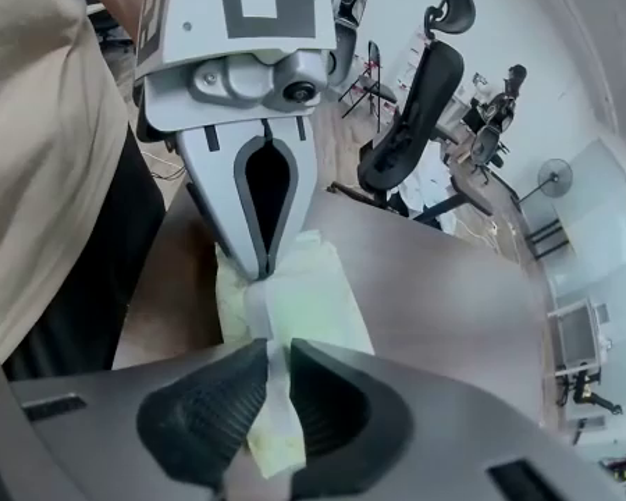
What's the z-distance of the spot at pixel (290, 188) from the camera? Report lengths in centimetres. Depth: 13 cm.
How much more depth does the spot at pixel (388, 302) have than the spot at pixel (237, 312)? Report lengths in centimetres. Close to 12 cm.
distance the spot at pixel (351, 237) and the spot at pixel (299, 205)
Report lengths in centimetres. Roughly 14 cm.
